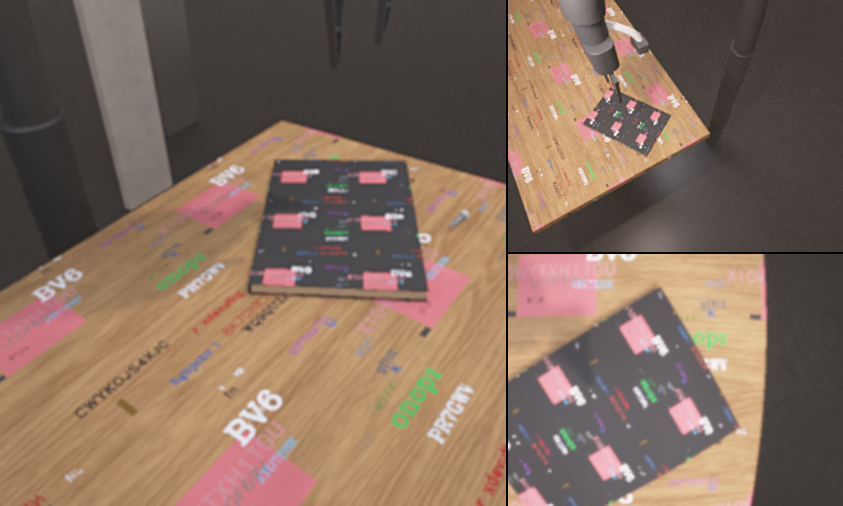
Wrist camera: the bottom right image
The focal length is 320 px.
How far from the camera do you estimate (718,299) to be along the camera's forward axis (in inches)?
11.56

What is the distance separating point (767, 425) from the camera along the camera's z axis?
3.899ft

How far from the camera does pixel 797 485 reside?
1.25 m

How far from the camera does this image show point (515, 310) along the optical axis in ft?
0.85

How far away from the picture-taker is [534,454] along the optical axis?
0.27 m

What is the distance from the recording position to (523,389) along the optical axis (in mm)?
258

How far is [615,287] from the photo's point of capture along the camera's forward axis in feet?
0.90
